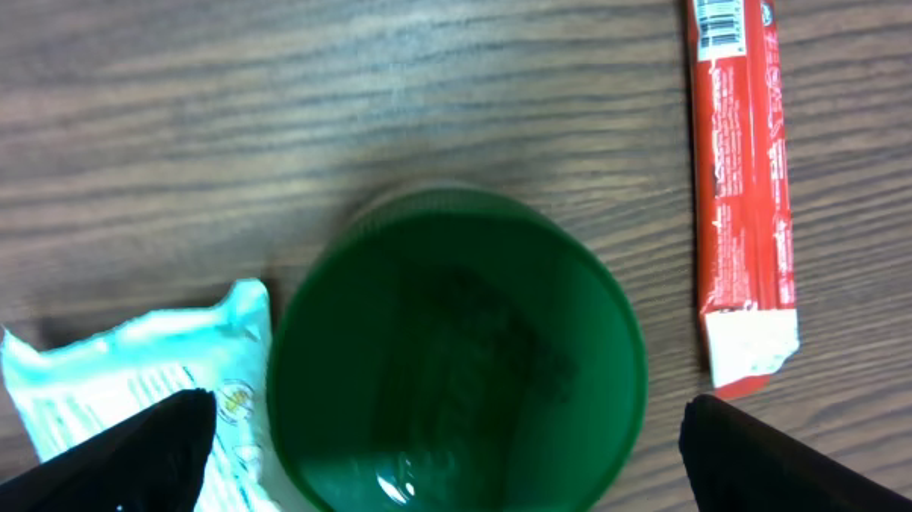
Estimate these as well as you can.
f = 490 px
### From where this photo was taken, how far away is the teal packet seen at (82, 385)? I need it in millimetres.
137 millimeters

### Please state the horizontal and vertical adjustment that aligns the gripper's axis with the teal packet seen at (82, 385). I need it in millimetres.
left: 104 millimeters; down: 24 millimeters

